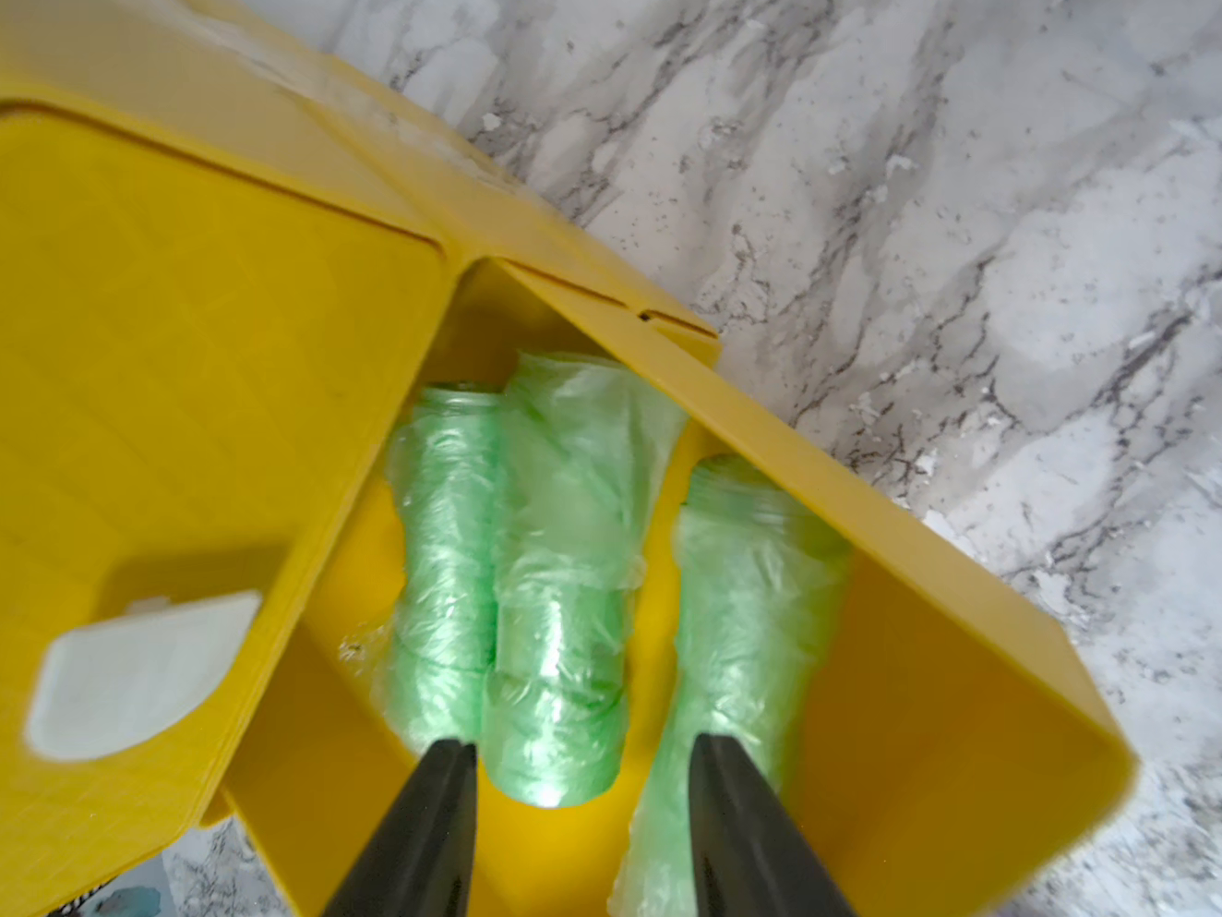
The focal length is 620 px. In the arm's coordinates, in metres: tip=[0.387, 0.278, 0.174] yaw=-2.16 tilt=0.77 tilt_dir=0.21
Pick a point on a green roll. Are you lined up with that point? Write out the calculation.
Green roll: pixel (760, 558)
Spot straight below the gripper: (708, 675)
Gap right in the image ≈ 0.014 m
Gap up in the image ≈ 0.026 m
Image right, in the arm's axes = (cos(yaw), sin(yaw)) = (cos(-2.16), sin(-2.16)) = (-0.556, -0.831)
Image up, in the arm's axes = (-sin(yaw), cos(yaw)) = (0.831, -0.556)
Move = gap right × image right + gap up × image up = 0.014 × (-0.556, -0.831) + 0.026 × (0.831, -0.556) = (0.014, -0.026) m
Target = tip + move = (0.387, 0.278) + (0.014, -0.026) = (0.401, 0.252) m
Distance to move = √(0.014² + (-0.026)²) = 0.030 m
Lined up (within 0.02 m)? 0.030 ≥ 0.02, so no
